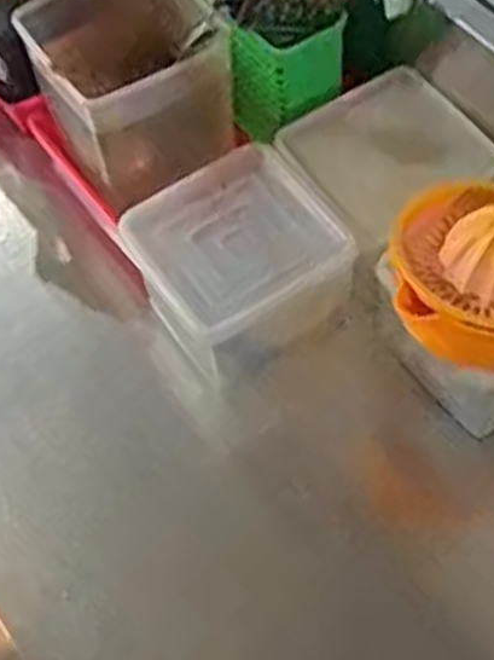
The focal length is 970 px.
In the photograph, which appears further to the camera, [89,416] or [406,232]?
[89,416]

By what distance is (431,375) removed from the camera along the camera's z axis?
0.736 m

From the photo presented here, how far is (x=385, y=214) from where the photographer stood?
0.748 meters

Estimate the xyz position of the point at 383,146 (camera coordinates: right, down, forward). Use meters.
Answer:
(0.105, -0.139, 0.762)

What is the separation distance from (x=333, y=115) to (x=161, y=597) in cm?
41.1

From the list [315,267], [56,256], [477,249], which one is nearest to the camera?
[477,249]

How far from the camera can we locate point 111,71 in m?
0.865

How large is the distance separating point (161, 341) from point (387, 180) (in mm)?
221

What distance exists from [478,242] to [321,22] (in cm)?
26.5

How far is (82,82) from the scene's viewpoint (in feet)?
2.868

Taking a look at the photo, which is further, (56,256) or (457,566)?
(56,256)

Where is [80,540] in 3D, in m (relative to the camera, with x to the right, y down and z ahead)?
(-0.134, 0.170, 0.772)

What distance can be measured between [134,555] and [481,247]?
366 millimetres

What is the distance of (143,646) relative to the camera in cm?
75.3

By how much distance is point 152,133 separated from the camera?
2.730 ft

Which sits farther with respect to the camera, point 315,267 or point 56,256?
point 56,256

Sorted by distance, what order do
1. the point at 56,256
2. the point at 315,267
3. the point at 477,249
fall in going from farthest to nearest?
1. the point at 56,256
2. the point at 315,267
3. the point at 477,249

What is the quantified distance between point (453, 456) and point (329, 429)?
0.104 m

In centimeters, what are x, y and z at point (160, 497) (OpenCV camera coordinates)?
(-7.1, 13.7, 78.2)

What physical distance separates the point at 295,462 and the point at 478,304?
224 millimetres

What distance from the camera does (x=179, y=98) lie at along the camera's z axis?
2.666 ft

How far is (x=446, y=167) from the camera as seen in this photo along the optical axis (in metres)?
0.743

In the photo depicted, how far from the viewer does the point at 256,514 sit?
783 millimetres
